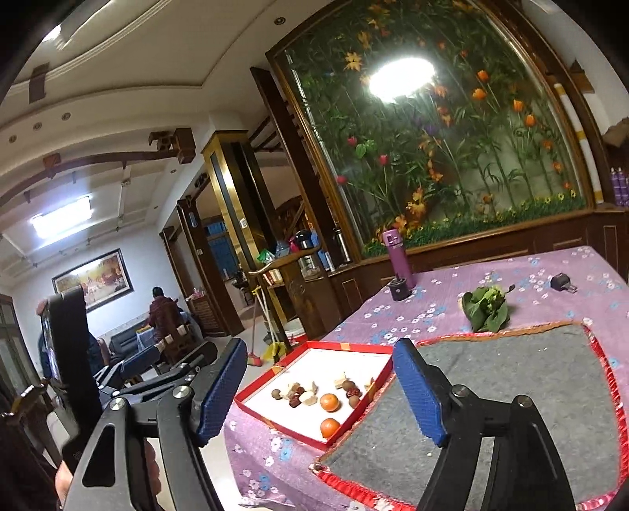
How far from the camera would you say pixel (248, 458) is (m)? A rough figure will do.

That's 0.44 m.

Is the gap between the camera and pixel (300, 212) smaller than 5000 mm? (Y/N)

Y

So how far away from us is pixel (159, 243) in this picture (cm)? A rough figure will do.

It's 467 cm away.

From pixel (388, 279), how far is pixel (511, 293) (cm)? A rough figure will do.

The distance is about 125 cm.

